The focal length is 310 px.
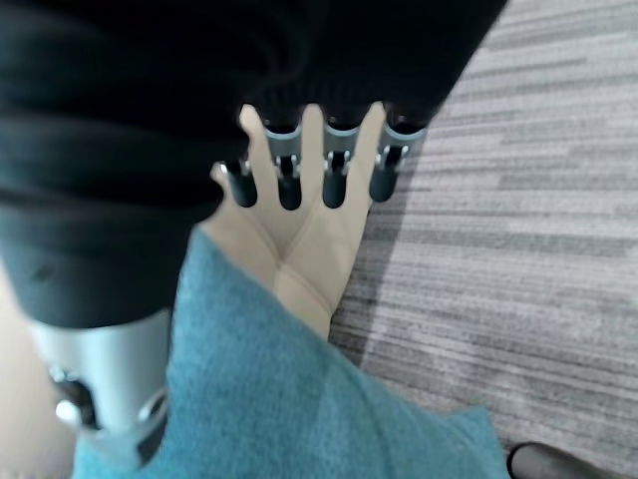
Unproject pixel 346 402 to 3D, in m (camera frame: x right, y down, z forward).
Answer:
(0.018, 0.062, 0.133)

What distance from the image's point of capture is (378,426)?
0.459ft

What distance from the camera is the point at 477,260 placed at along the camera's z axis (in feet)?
1.475

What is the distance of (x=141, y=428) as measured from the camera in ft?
0.226

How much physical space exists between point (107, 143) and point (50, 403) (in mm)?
192

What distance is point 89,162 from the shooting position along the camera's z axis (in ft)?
0.148

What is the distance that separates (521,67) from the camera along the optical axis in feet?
2.108

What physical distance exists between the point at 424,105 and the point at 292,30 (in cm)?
4.6

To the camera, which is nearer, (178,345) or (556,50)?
(178,345)

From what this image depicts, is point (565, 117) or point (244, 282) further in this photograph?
point (565, 117)

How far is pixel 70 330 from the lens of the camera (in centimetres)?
5.5

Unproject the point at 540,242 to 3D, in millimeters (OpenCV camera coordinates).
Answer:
(323, -16, 429)

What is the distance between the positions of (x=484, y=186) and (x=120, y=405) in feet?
1.899

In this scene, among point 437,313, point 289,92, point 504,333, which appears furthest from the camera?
point 437,313

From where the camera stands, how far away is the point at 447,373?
1.271ft

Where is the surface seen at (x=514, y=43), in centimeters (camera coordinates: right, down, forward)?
(46.6, -46.7, 69.2)

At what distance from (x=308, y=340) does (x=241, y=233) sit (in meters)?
0.152

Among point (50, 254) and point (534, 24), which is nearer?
point (50, 254)

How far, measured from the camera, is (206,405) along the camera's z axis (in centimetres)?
10.6

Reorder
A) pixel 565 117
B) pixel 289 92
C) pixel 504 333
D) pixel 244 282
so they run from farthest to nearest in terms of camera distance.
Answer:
1. pixel 565 117
2. pixel 504 333
3. pixel 244 282
4. pixel 289 92

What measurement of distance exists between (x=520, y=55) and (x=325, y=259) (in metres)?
0.674

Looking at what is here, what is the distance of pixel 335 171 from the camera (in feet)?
0.536

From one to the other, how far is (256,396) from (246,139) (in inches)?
3.58
